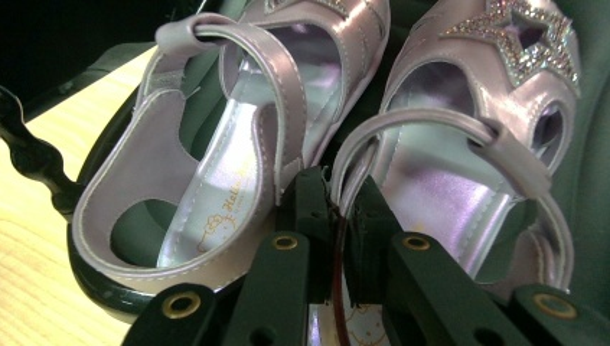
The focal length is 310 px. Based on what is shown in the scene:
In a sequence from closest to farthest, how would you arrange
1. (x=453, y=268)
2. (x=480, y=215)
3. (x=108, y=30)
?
(x=453, y=268), (x=480, y=215), (x=108, y=30)

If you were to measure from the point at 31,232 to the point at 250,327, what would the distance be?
1.060 ft

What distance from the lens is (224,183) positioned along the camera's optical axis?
13.6 centimetres

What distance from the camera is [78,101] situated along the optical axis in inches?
15.73

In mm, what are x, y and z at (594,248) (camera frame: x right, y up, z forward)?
(101, -26, 109)

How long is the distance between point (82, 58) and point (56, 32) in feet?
0.48

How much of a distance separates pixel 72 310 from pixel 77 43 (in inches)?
57.56

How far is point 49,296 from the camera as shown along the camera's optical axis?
237mm

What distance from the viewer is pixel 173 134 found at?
149 mm

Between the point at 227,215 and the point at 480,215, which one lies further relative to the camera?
the point at 227,215

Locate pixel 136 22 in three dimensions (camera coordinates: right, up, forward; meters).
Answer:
(-0.732, 0.654, 1.346)

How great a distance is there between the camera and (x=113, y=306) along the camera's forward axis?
0.12 meters

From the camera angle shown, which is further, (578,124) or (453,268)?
(578,124)

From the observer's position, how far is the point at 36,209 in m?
0.29

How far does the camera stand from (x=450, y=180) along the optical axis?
0.366 ft

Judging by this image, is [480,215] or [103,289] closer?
[480,215]

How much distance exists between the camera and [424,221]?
11.3 centimetres

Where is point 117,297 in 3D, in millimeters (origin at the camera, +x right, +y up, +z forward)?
(-72, -48, 120)

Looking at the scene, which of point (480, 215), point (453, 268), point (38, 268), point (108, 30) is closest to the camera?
point (453, 268)

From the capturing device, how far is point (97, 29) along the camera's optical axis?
129.6cm

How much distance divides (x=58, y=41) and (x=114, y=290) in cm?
154.9

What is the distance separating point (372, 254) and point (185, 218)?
0.10 metres

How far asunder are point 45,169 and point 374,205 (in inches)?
5.51
